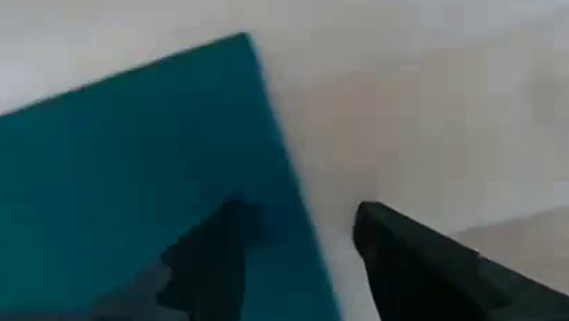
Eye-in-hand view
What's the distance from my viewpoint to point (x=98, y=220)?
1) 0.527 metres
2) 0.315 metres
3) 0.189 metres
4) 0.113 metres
4

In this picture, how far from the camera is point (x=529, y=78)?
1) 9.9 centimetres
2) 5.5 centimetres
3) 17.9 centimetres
1

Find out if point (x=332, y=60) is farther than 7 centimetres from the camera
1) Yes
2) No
1

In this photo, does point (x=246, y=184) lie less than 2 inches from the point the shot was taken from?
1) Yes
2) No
2

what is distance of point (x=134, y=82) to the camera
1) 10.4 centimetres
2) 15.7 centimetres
1

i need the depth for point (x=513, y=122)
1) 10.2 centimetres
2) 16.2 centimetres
1

